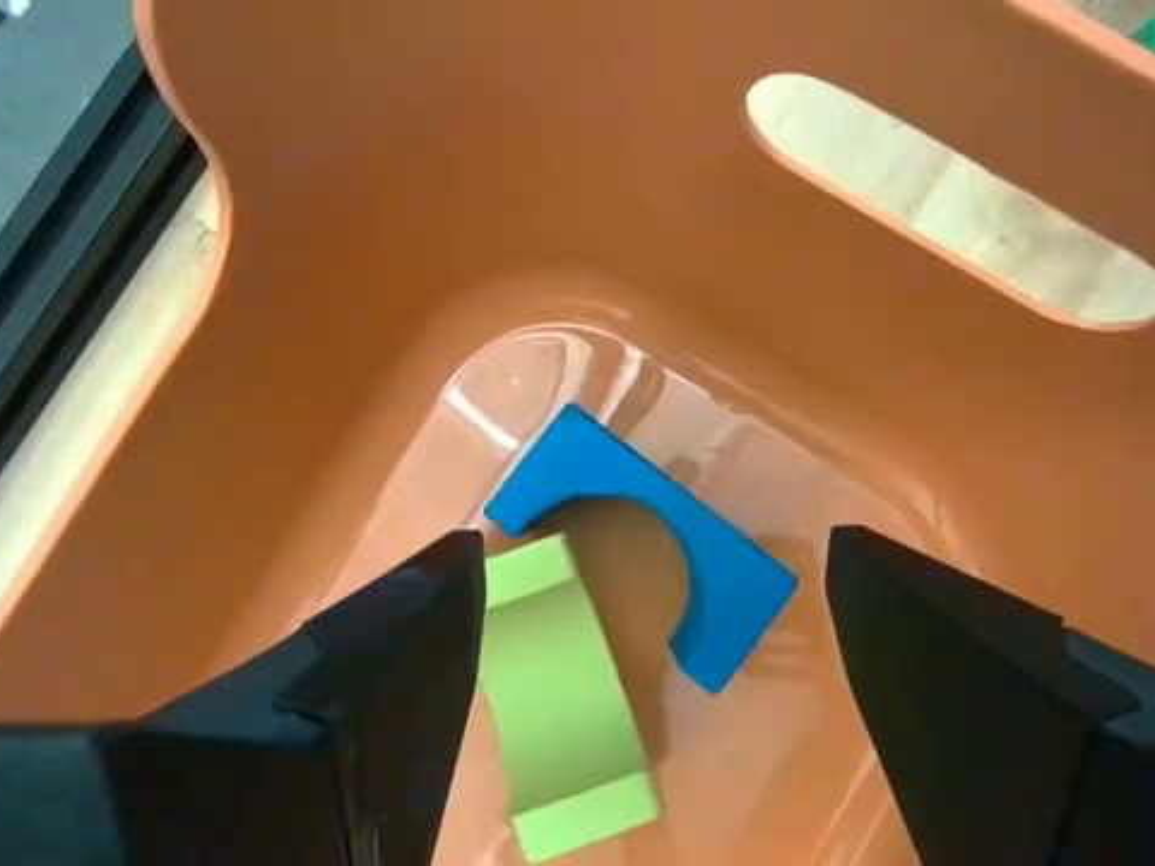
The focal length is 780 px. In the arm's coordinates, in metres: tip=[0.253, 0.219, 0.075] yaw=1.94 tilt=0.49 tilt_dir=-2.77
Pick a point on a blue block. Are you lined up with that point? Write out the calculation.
Blue block: pixel (583, 465)
Where the gripper would land: (632, 566)
Error right in the picture ≈ -0.011 m
Error up in the picture ≈ 0.021 m
Picture right, in the arm's axes = (cos(yaw), sin(yaw)) = (cos(1.94), sin(1.94)) = (-0.361, 0.933)
Picture up, in the arm's axes = (-sin(yaw), cos(yaw)) = (-0.933, -0.361)
Move = error right * picture right + error up * picture up = -0.011 * (-0.361, 0.933) + 0.021 * (-0.933, -0.361) = (-0.016, -0.018) m
Target = tip + move = (0.253, 0.219) + (-0.016, -0.018) = (0.237, 0.201) m
Length of the move = sqrt((-0.016)^2 + (-0.018)^2) = 0.024 m
Lined up (within 0.02 m)? 0.024 >= 0.02, so no
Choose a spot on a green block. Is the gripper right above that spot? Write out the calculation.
Green block: pixel (571, 746)
Where the gripper would land: (632, 566)
Error right in the picture ≈ -0.014 m
Error up in the picture ≈ -0.036 m
Picture right, in the arm's axes = (cos(yaw), sin(yaw)) = (cos(1.94), sin(1.94)) = (-0.361, 0.933)
Picture up, in the arm's axes = (-sin(yaw), cos(yaw)) = (-0.933, -0.361)
Move = error right * picture right + error up * picture up = -0.014 * (-0.361, 0.933) + (-0.036) * (-0.933, -0.361) = (0.039, 0.000) m
Target = tip + move = (0.253, 0.219) + (0.039, 0.000) = (0.292, 0.219) m
Length of the move = sqrt(0.039^2 + 0.000^2) = 0.039 m
Lined up (within 0.02 m)? 0.039 >= 0.02, so no
